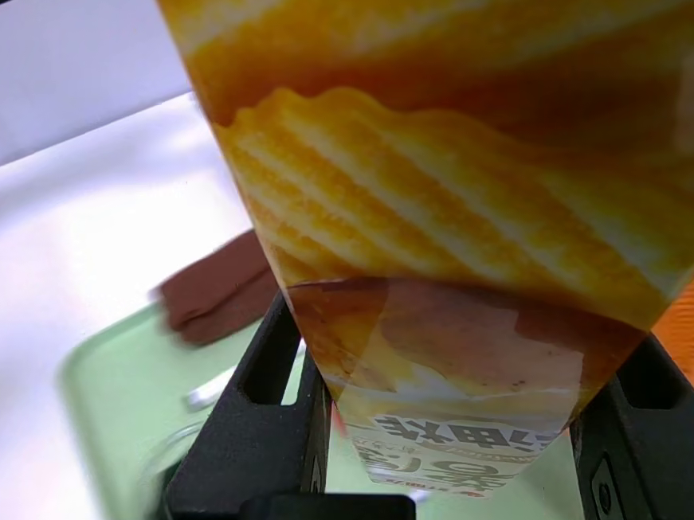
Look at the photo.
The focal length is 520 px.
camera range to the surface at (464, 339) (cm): 8.1
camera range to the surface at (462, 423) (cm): 11.0
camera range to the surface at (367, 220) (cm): 6.4
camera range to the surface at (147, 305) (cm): 50.0
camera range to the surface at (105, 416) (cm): 41.6
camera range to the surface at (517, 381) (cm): 9.0
